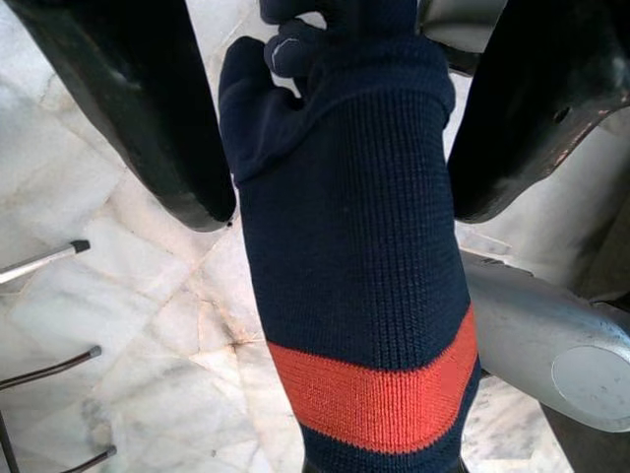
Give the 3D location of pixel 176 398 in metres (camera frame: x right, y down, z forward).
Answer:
(-0.380, 0.426, 1.081)

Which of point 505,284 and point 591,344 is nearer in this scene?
point 591,344

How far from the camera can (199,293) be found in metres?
0.950

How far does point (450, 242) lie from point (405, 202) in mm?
14

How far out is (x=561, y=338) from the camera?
25.1 centimetres

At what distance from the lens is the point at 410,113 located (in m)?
0.071

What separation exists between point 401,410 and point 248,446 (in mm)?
1280

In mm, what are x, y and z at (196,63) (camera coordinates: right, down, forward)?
(-20, -31, 67)

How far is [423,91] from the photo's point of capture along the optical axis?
2.81 inches

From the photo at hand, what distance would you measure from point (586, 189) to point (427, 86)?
1022 mm

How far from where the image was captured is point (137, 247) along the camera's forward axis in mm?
891

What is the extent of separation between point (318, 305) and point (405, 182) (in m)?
0.033

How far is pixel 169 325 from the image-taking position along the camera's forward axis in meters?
0.980

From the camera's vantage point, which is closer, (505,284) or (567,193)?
(505,284)

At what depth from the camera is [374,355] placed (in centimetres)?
7.5

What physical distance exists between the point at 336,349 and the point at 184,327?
979 millimetres

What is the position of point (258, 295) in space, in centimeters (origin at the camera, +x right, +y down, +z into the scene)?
(-1.6, 1.4, 11.2)

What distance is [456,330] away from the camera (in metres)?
0.079

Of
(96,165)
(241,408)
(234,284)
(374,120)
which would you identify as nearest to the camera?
(374,120)

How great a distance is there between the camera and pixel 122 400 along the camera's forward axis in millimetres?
1068

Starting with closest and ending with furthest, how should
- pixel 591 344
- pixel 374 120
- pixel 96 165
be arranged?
pixel 374 120 → pixel 591 344 → pixel 96 165

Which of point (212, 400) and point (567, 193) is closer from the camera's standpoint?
point (567, 193)

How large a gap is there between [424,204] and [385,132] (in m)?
0.015
